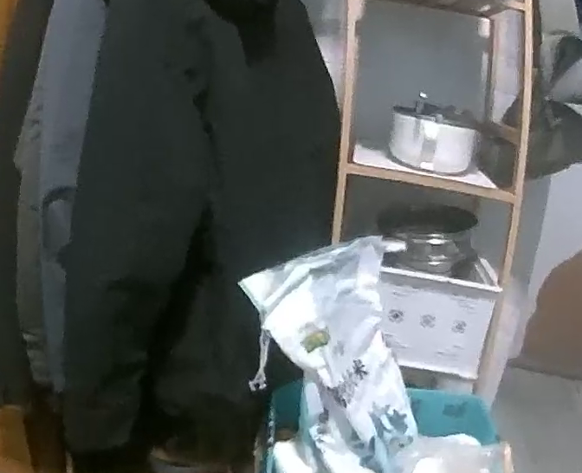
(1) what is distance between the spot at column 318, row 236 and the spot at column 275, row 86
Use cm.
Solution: roughly 24.8 cm
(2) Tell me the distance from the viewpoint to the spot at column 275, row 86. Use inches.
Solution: roughly 33.0 in
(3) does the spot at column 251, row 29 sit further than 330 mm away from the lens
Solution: yes
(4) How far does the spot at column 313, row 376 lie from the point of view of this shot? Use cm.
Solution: roughly 63.9 cm
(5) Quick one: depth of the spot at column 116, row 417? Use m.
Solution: roughly 0.679 m
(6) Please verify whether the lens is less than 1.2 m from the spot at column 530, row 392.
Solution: no
